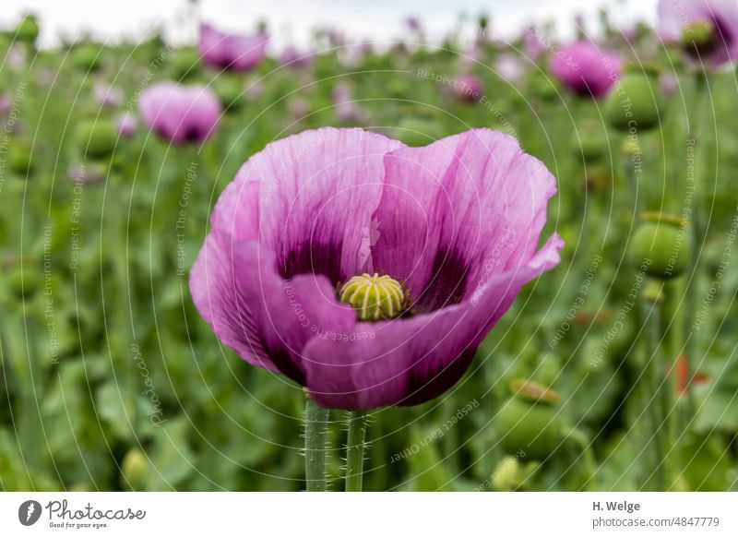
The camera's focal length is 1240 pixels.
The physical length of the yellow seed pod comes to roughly 1.9 centimeters.
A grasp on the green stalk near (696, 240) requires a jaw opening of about 0.6 centimeters.
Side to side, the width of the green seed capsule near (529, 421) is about 3.1 centimeters.
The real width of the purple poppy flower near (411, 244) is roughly 10.0 centimeters.
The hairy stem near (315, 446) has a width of 0.5 centimeters.
